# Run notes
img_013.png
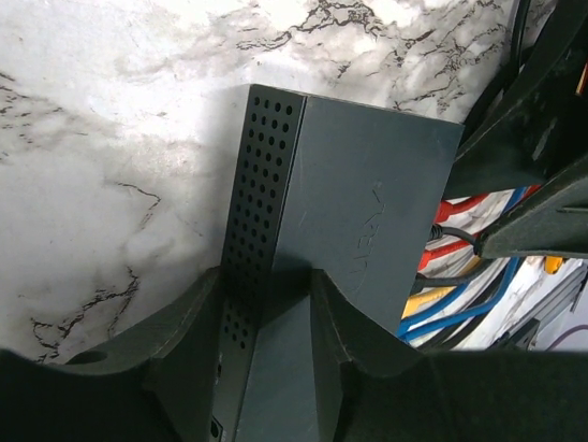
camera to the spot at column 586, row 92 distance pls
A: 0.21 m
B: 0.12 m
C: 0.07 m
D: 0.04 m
A

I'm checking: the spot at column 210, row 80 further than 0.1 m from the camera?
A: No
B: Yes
B

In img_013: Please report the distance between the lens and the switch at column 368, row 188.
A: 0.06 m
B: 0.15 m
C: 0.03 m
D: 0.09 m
B

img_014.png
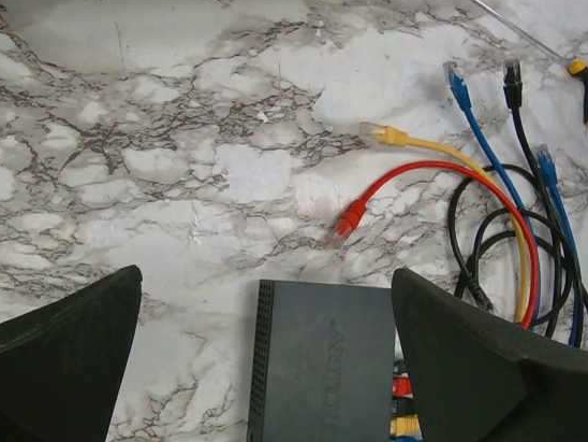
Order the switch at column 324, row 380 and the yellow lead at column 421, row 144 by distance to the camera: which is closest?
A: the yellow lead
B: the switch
B

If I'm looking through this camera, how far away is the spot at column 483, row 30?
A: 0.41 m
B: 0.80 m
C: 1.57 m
A

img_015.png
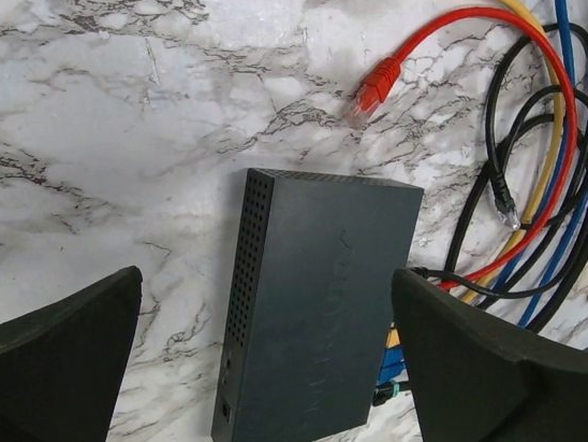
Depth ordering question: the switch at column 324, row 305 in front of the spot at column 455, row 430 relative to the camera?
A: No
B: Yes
A

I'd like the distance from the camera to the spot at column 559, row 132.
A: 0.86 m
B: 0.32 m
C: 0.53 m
B

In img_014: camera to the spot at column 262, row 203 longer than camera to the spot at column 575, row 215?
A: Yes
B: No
B

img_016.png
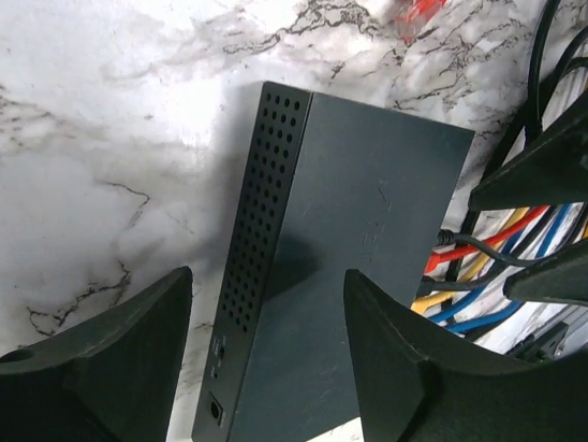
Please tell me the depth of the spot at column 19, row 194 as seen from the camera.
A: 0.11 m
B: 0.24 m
A

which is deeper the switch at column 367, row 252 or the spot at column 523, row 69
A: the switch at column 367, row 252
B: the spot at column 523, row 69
B

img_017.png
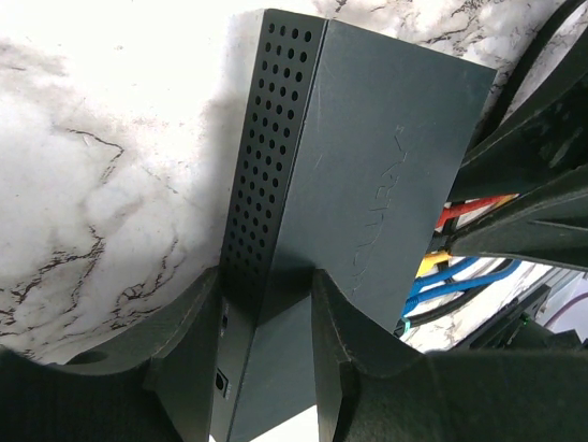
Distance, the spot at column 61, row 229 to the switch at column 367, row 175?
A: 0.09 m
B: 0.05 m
A

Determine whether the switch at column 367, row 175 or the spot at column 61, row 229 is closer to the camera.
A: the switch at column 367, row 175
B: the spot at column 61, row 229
B

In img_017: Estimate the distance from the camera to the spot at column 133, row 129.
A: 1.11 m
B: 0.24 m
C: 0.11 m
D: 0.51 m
C

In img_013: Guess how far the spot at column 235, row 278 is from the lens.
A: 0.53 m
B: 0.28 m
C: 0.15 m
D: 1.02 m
C

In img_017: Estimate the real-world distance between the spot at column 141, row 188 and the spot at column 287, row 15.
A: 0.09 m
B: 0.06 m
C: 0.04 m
B

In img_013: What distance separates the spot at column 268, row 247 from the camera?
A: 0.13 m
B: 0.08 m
A

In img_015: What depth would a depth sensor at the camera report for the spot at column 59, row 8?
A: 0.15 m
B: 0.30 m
A

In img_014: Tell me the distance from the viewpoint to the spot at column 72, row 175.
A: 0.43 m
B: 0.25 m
B

